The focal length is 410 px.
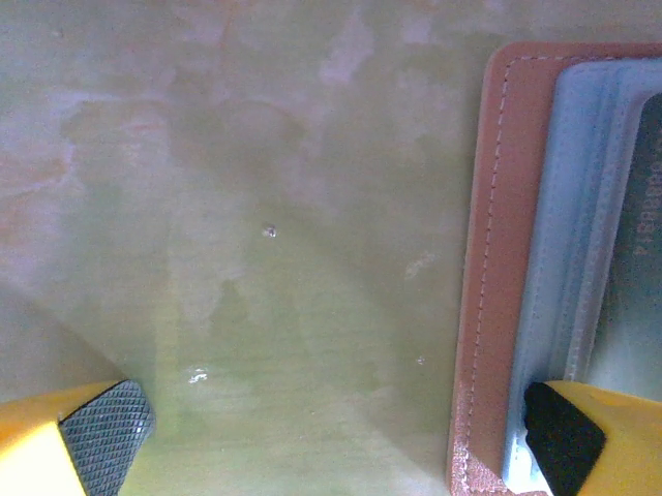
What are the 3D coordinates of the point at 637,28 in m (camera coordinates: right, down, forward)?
(0.063, -0.045, 0.082)

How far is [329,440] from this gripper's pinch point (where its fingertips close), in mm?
16

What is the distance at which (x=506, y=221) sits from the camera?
87 mm

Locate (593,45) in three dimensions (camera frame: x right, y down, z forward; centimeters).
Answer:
(5.4, -4.1, 8.2)

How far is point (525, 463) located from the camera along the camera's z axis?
0.096m

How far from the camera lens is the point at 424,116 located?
83 millimetres

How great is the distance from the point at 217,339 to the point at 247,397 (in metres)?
0.016

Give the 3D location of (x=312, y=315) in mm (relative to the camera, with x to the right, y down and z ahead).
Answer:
(-4, 15, 90)

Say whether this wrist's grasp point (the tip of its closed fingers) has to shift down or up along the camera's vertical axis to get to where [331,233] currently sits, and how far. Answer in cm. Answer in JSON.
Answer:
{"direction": "up", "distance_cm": 3.3}

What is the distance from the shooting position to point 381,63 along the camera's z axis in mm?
81

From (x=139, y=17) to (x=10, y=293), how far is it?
0.063 metres

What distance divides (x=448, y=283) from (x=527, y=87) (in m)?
0.044

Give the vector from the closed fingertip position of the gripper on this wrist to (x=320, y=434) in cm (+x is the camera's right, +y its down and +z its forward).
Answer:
(-0.4, 1.4, 0.1)

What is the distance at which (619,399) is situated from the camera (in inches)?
3.08

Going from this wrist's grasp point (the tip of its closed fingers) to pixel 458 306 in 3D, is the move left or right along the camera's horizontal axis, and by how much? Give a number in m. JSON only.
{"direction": "right", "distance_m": 0.028}

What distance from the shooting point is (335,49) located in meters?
0.080

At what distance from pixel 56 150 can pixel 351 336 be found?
0.237 feet

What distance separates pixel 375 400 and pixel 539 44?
0.277ft

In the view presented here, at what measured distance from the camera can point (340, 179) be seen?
0.085m

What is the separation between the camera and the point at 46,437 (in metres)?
0.065

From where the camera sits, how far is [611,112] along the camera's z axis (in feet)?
0.249
